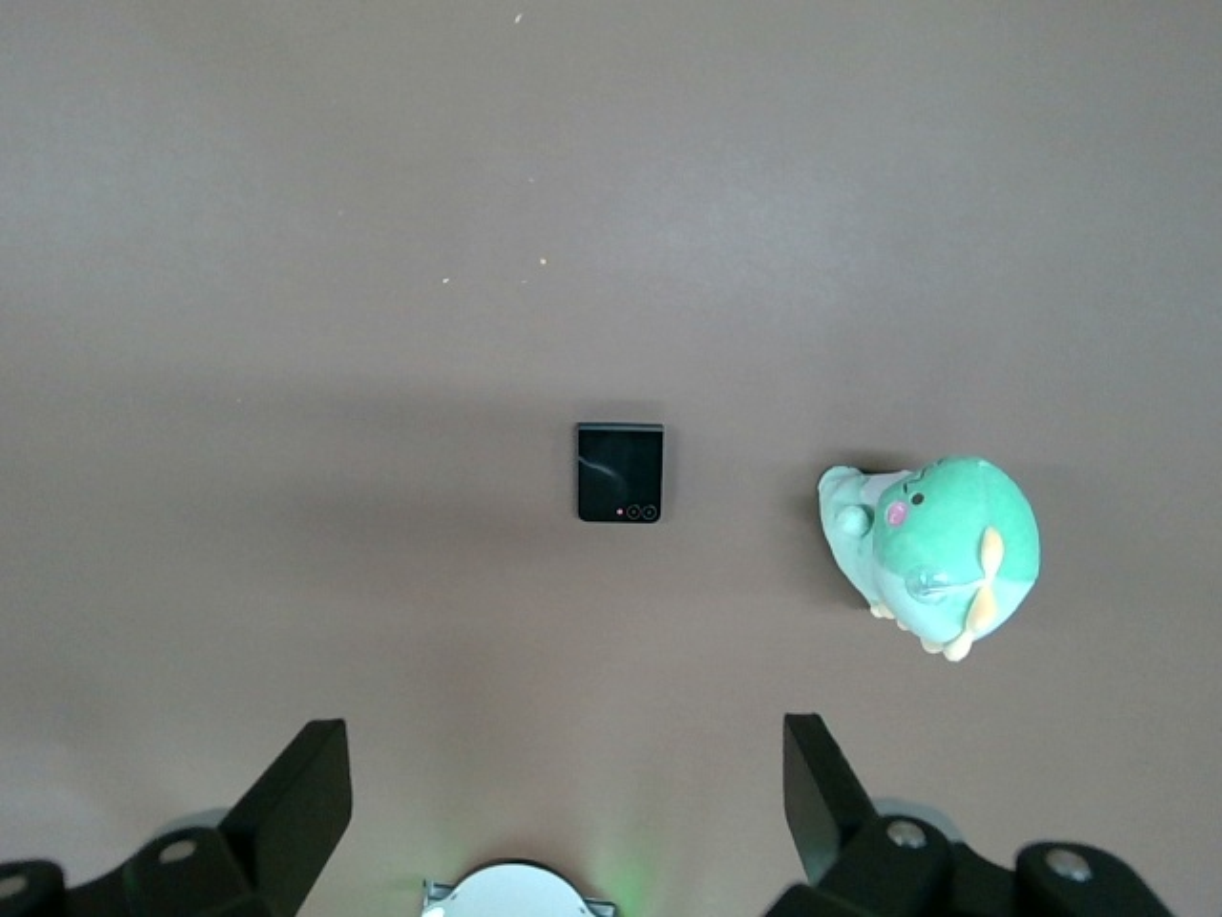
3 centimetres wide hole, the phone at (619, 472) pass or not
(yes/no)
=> no
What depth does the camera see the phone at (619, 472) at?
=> 0.622 metres
